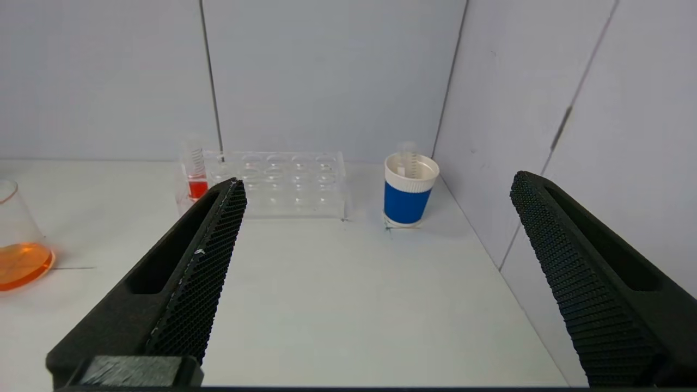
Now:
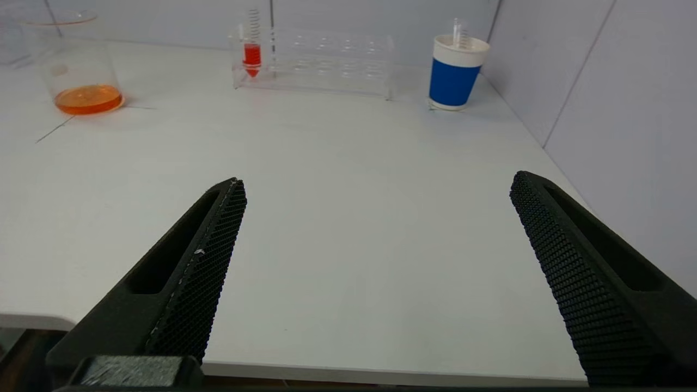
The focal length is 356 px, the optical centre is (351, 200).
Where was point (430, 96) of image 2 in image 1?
[385, 212]
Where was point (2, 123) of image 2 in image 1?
out of view
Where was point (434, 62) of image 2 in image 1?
[387, 185]
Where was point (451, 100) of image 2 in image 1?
[407, 219]
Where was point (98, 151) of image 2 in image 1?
[18, 352]
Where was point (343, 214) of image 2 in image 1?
out of view
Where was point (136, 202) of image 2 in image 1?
out of view
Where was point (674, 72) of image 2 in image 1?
hidden
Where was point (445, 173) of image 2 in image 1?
[406, 327]
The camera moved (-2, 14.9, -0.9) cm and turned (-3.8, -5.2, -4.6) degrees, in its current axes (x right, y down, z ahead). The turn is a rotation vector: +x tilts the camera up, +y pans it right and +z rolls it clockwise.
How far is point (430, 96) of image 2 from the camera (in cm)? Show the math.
Match in image 1: (385, 212)
Lens distortion: small
With the camera's turn undone = (385, 212) rotated by (3.8, 5.2, 4.6) degrees = (418, 192)
Parallax in y = 192 - 96 = 96 px
Pixels from centre = 192 - 200 = -8 px
Depth = (focal length × move down - pixels from centre × move ahead) / parallax = (356 × 14.9 - (-8) × (-0.9)) / 96 = (5304.4 - 7.2) / 96 = 5297.2 / 96 = 55.2 cm
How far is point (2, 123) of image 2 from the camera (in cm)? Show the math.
Match in image 1: out of view, so can't triangulate
Estimated depth ≈ 40.4 cm
